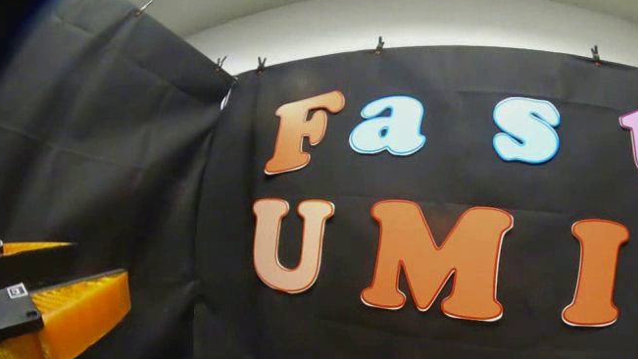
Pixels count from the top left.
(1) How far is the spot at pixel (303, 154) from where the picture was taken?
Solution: 40.0 in
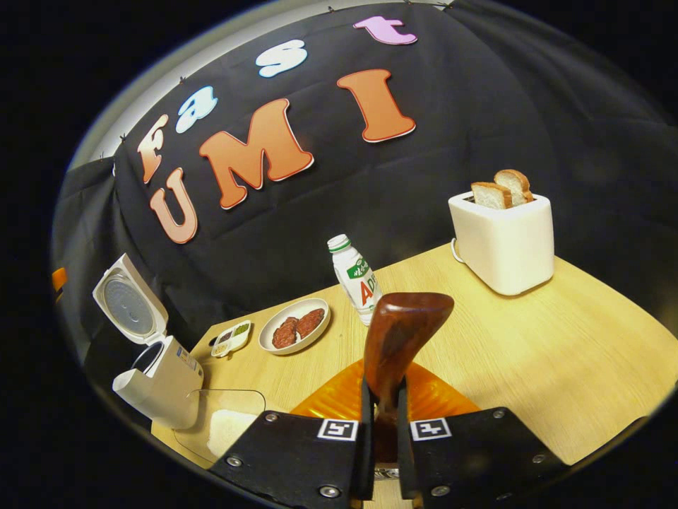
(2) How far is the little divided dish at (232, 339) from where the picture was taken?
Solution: 23.7 in
